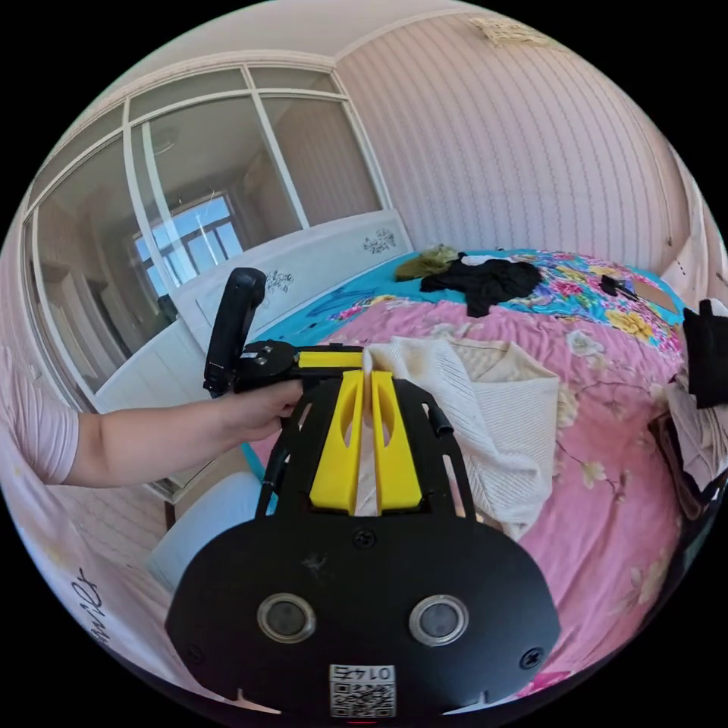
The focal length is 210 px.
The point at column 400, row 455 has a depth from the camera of 0.07 m.
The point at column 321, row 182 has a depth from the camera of 1.59 m.
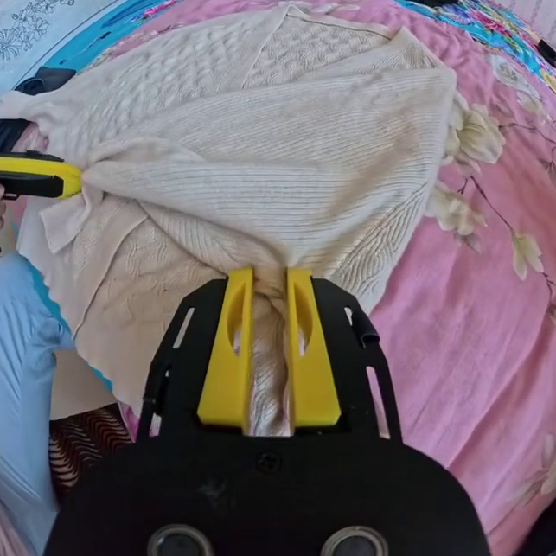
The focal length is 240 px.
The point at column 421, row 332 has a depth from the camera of 0.20 m.
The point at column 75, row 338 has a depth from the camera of 0.24 m.
